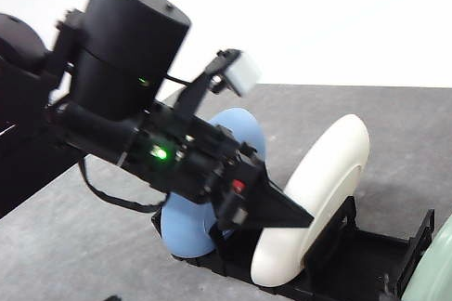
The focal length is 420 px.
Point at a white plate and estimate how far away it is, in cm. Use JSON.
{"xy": [327, 176], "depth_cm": 36.8}
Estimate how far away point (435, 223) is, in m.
0.500
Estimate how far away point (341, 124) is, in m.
0.389
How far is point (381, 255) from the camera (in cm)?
48.1
